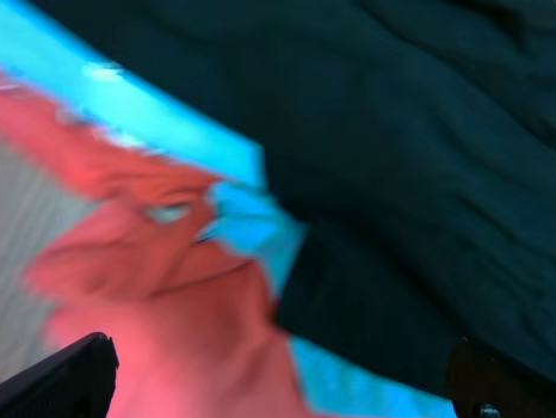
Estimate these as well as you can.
### From the jaws, how far left or right is the black garment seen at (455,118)? Answer in millimeters. Answer in JSON. Positive means right.
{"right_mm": 83}

### Give me the range from the camera to the black garment. Answer in millimeters. Answer in JSON.
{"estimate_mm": 185}

### How much do I need to move up or down, in my own frame, to center the gripper on the black garment? Answer in millimeters. Answer in JSON. Use signs: + is up.
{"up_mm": 36}

